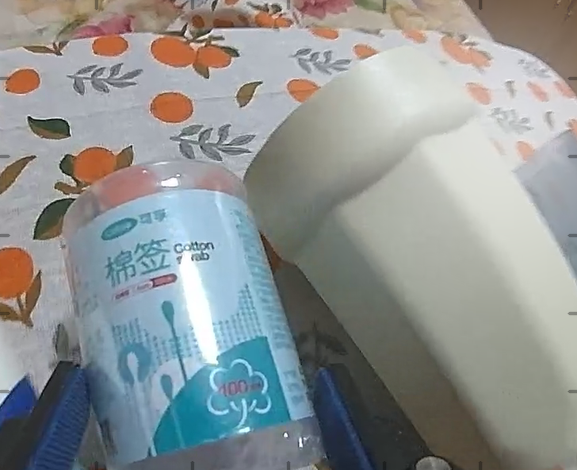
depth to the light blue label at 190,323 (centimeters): 10
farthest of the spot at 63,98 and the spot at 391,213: spot at 63,98
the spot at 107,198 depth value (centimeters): 12
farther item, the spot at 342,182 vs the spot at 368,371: spot at 368,371
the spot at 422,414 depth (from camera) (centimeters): 14
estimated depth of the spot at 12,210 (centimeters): 18
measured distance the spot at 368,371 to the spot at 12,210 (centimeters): 16
